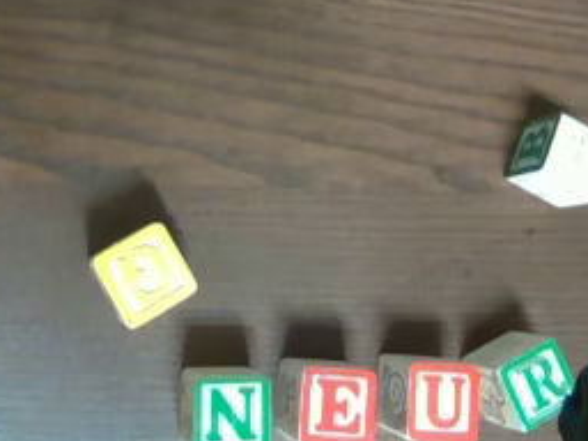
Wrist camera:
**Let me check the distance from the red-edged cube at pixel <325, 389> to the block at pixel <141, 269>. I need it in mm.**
Approximately 84 millimeters

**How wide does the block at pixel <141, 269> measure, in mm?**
Approximately 30 millimeters

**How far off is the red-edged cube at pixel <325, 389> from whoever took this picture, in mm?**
Approximately 285 millimeters

